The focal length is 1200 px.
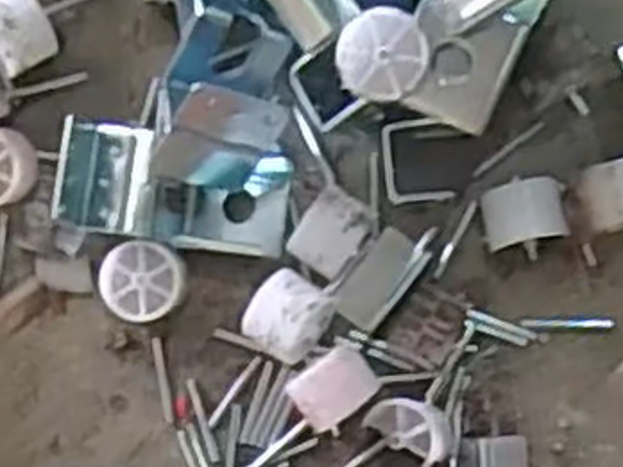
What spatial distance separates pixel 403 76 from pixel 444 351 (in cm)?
12.2

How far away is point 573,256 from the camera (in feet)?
1.703

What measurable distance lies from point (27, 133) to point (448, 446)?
0.771 ft

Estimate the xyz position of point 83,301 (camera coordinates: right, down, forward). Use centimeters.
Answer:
(-10.3, 3.1, 53.9)

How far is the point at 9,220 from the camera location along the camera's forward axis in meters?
0.547

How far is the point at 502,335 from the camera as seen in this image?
519 millimetres

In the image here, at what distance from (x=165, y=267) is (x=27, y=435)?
105mm

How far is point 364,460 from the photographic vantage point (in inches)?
20.53

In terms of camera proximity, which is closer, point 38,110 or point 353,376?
point 353,376

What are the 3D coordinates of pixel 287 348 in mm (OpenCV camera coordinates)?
(-10, 48, 500)

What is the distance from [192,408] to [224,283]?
0.190 feet

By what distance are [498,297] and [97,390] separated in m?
0.184

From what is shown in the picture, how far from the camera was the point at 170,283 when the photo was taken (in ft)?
1.691

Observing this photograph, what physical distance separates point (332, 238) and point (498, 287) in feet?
0.256

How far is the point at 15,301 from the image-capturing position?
0.541 m

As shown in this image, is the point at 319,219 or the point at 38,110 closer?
the point at 319,219

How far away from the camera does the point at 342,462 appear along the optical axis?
20.59 inches

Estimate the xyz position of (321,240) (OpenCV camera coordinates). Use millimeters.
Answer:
(4, 3, 500)

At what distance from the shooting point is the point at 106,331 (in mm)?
537

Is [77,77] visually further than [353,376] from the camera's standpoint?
Yes

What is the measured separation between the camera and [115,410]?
536 millimetres
